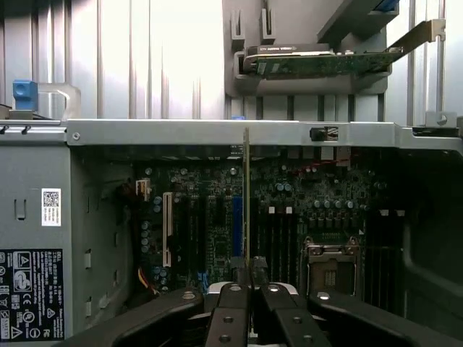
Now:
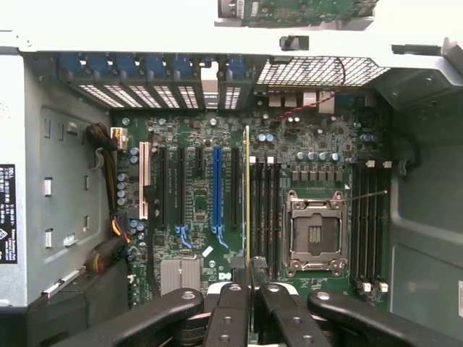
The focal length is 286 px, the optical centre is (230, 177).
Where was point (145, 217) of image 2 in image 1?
[169, 265]
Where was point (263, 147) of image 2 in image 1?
[281, 195]
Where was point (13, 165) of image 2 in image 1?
[61, 250]
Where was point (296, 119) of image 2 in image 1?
[314, 170]
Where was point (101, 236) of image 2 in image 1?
[128, 286]
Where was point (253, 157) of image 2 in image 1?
[272, 208]
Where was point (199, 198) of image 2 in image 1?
[219, 244]
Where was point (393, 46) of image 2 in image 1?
[413, 128]
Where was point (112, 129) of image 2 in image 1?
[137, 182]
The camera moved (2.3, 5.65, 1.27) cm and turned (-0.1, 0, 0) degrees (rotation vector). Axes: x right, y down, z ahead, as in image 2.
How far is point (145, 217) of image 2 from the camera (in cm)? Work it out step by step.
In image 1: (169, 265)
Lens distortion: small
With the camera's turn undone = (169, 265) rotated by (0.1, 0, 0) degrees = (169, 264)
Parallax in y = 264 − 217 = 47 px
Pixels from centre = 264 − 177 = 87 px
Depth = (focal length × move down − pixels from centre × move ahead) / parallax = (286 × 5.65 − 87 × 1.27) / 47 = (1615.9 − 110.49) / 47 = 1505.41 / 47 = 32.0 cm
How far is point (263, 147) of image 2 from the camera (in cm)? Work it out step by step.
In image 1: (281, 195)
Lens distortion: small
With the camera's turn undone = (281, 195) rotated by (0.1, 0, 0) degrees = (281, 194)
Parallax in y = 194 − 147 = 47 px
Pixels from centre = 194 − 177 = 17 px
Depth = (focal length × move down − pixels from centre × move ahead) / parallax = (286 × 5.65 − 17 × 1.27) / 47 = (1615.9 − 21.59) / 47 = 1594.31 / 47 = 33.9 cm
